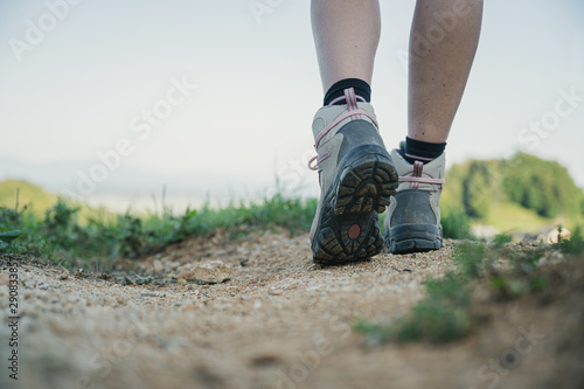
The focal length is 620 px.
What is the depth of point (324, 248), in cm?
76.7
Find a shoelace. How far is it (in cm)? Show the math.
Pixel: (346, 115)
Opposite edges: (308, 167), (360, 96)
Apparent span = sqrt((360 - 308)^2 + (167 - 96)^2) = 88 px
Actual span ≈ 10.7 cm
Depth = focal length * actual span / apparent span = 620 * 10.7 / 88 = 75.4 cm
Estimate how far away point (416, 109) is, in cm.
82.5
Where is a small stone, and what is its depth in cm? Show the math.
Pixel: (213, 272)
Opposite edges: (193, 272), (230, 271)
Apparent span = sqrt((230 - 193)^2 + (272 - 271)^2) = 37 px
Actual span ≈ 5.4 cm
Depth = focal length * actual span / apparent span = 620 * 5.4 / 37 = 90.5 cm
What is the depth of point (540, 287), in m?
0.508
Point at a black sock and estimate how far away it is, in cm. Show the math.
Pixel: (346, 84)
Opposite edges: (325, 95), (370, 87)
Apparent span = sqrt((370 - 325)^2 + (95 - 87)^2) = 46 px
Actual span ≈ 5.7 cm
Depth = focal length * actual span / apparent span = 620 * 5.7 / 46 = 76.8 cm
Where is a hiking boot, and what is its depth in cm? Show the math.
Pixel: (348, 181)
Opposite edges: (348, 261), (350, 88)
Apparent span = sqrt((350 - 348)^2 + (261 - 88)^2) = 173 px
Actual span ≈ 21.0 cm
Depth = focal length * actual span / apparent span = 620 * 21.0 / 173 = 75.3 cm
